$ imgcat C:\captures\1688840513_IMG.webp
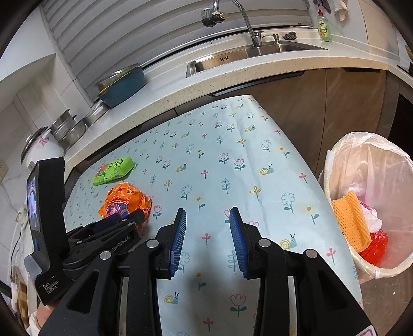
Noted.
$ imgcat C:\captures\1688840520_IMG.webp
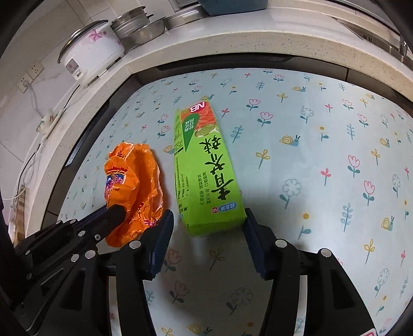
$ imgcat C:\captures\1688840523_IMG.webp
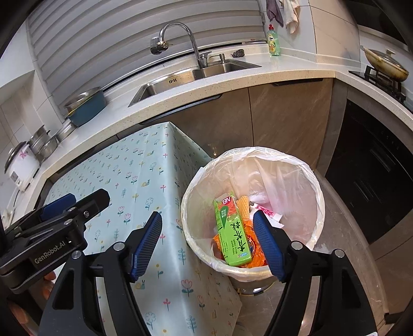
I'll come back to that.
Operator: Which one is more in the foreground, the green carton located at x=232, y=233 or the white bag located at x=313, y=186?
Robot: Looking at the green carton located at x=232, y=233 and the white bag located at x=313, y=186, what sits nearer the lens is the white bag.
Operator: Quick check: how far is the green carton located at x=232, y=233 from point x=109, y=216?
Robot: Straight-line distance, the green carton located at x=232, y=233 to point x=109, y=216: 248 millimeters.
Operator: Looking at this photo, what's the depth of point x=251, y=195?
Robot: The distance from the camera to point x=251, y=195 comes out to 407 millimeters.
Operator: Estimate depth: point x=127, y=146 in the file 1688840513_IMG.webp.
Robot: As far as I can tell, point x=127, y=146 in the file 1688840513_IMG.webp is 431 millimeters from the camera.
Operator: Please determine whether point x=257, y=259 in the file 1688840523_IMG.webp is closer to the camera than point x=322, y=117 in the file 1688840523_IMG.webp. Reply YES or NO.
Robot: YES
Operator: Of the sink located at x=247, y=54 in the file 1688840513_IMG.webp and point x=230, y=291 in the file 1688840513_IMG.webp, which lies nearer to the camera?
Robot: Measured from the camera, the closer of the sink located at x=247, y=54 in the file 1688840513_IMG.webp and point x=230, y=291 in the file 1688840513_IMG.webp is point x=230, y=291 in the file 1688840513_IMG.webp.
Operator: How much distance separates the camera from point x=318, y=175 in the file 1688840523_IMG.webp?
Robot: The camera is separated from point x=318, y=175 in the file 1688840523_IMG.webp by 953 millimeters.
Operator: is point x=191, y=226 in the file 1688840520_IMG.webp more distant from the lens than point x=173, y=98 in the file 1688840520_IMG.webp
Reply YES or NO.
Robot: NO
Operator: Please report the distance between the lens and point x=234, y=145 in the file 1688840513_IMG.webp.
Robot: Point x=234, y=145 in the file 1688840513_IMG.webp appears at a camera distance of 252 millimeters.
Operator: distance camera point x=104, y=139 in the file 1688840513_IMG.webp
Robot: The camera sees point x=104, y=139 in the file 1688840513_IMG.webp at a depth of 437 millimeters.
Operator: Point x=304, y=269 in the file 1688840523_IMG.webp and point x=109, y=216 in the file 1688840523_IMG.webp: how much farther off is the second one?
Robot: Seen from the camera, point x=109, y=216 in the file 1688840523_IMG.webp lies further off than point x=304, y=269 in the file 1688840523_IMG.webp by about 220 millimeters.
